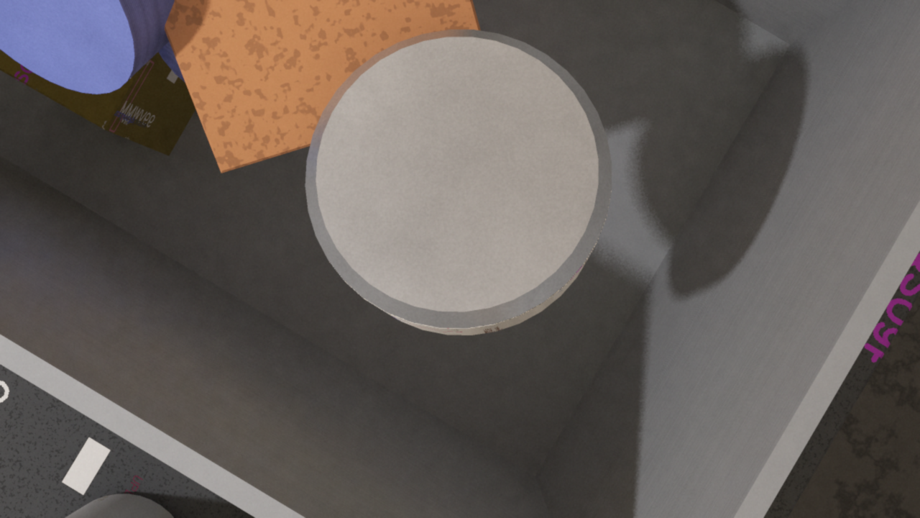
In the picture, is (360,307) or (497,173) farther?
(360,307)

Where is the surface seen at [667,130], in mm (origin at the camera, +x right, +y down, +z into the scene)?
(103, -64, 408)

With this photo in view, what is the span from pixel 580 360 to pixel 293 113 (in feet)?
0.68

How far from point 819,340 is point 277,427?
0.492 ft

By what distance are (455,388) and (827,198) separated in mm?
212

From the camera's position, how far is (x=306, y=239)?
16.03 inches

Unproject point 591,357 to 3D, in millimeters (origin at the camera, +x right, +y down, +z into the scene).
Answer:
(65, 48, 406)

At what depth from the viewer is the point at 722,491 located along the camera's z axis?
0.663 feet

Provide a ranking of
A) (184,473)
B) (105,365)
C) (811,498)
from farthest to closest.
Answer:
(811,498) → (105,365) → (184,473)

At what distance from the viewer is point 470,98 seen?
0.23 meters

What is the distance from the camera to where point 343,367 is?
1.278 ft

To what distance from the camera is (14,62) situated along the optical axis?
33.3 centimetres

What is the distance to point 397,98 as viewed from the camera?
0.747 feet

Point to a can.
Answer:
(459,180)

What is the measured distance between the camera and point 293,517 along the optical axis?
7.44 inches

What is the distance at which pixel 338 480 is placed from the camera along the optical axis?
0.746ft

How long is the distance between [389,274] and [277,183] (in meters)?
0.20

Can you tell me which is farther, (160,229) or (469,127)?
(160,229)
